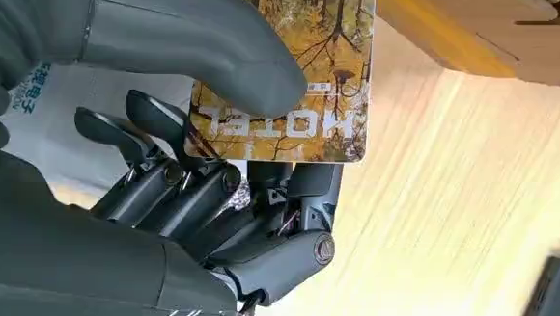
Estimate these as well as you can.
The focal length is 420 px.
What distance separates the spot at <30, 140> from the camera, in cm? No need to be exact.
20 cm

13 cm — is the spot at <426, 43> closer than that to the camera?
Nope

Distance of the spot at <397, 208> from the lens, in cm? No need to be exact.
27 cm

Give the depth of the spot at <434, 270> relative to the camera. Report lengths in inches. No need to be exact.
12 in

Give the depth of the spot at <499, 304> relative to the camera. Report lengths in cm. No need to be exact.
34 cm

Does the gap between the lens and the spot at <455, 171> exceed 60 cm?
Nope

